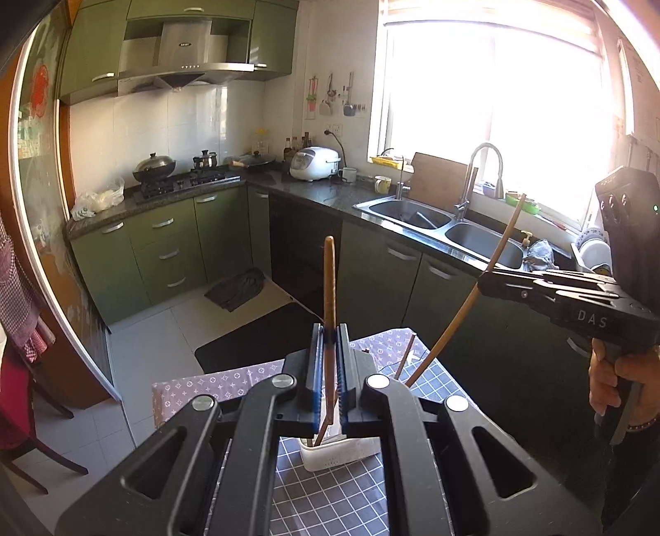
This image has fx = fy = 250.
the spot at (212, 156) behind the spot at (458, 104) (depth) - 0.52 meters
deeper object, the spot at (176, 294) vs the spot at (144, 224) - the spot at (176, 294)
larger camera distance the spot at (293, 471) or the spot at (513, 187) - the spot at (513, 187)
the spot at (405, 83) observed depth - 1.22 meters
